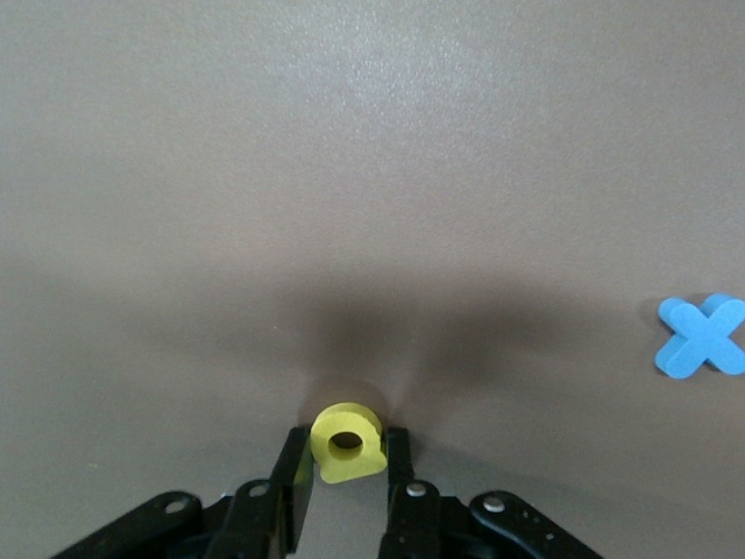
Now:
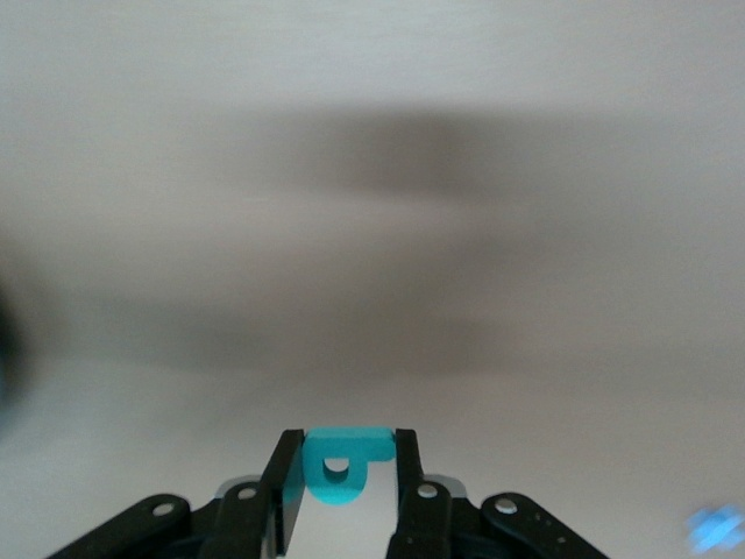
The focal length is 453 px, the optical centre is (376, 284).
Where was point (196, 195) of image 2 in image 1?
out of view
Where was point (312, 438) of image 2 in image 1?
moved
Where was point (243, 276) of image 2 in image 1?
out of view
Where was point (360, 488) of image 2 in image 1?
moved
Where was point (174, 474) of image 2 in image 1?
out of view
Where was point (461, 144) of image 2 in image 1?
out of view
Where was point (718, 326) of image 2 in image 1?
out of view
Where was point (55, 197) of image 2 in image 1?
out of view
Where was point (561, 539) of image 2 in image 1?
on the gripper
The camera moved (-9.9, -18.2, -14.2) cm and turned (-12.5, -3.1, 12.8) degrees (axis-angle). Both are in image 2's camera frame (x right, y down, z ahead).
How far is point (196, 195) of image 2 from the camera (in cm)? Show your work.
In image 1: out of view, so can't triangulate
Depth by eye: about 20.6 cm
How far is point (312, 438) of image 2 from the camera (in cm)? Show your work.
In image 1: it moved, so can't triangulate
Depth by eye: about 14.9 cm
